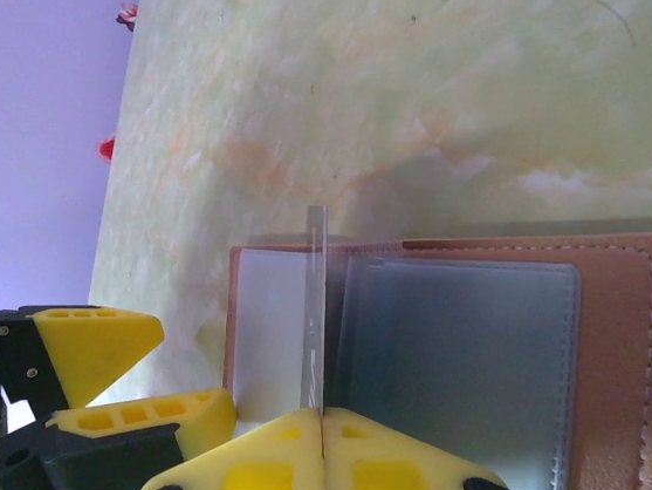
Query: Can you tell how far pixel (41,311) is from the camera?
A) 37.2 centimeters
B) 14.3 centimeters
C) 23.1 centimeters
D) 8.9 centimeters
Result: C) 23.1 centimeters
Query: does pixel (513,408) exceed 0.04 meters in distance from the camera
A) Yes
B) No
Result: A) Yes
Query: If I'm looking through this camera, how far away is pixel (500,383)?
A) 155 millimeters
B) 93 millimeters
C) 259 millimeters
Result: B) 93 millimeters
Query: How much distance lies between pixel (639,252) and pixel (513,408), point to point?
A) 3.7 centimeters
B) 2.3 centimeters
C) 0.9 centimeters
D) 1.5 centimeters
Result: A) 3.7 centimeters
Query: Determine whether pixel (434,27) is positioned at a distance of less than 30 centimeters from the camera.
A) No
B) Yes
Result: B) Yes
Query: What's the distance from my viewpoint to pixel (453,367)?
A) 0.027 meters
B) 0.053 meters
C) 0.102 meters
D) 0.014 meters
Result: C) 0.102 meters
